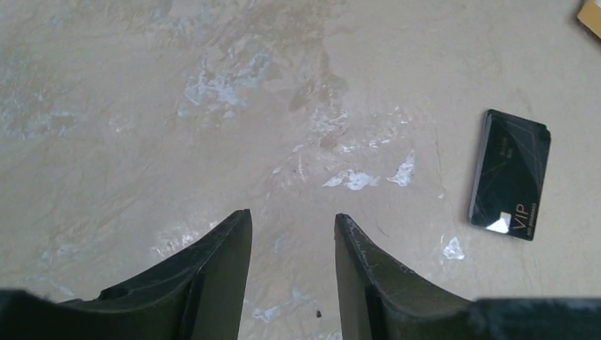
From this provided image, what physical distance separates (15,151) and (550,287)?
405 millimetres

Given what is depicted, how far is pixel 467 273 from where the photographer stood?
0.29 meters

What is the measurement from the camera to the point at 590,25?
306mm

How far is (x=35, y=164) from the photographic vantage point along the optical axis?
25.7 cm

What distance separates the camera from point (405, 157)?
28.7 centimetres

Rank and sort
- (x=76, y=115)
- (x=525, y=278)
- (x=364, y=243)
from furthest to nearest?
(x=525, y=278)
(x=76, y=115)
(x=364, y=243)

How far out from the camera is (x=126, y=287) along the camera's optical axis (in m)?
0.08

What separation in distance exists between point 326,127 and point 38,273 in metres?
0.22

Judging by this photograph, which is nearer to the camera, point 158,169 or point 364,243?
point 364,243

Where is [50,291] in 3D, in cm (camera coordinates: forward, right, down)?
(25.2, -16.3, 7.9)

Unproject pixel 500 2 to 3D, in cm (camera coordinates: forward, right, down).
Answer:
(30.8, 17.0, -14.2)

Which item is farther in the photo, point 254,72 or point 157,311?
point 254,72

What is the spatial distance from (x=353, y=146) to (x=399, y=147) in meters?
0.04

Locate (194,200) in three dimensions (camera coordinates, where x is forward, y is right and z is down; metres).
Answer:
(0.267, -0.074, 0.021)

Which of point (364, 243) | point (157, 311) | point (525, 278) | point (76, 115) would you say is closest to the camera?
point (157, 311)

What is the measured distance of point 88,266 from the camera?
0.839ft

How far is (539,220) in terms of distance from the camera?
296 mm

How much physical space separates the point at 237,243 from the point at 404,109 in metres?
0.21

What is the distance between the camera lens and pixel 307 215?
275 mm

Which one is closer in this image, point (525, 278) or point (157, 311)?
point (157, 311)

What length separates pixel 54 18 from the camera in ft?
0.87

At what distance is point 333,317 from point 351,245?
18.6 centimetres

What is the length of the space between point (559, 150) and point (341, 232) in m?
0.28
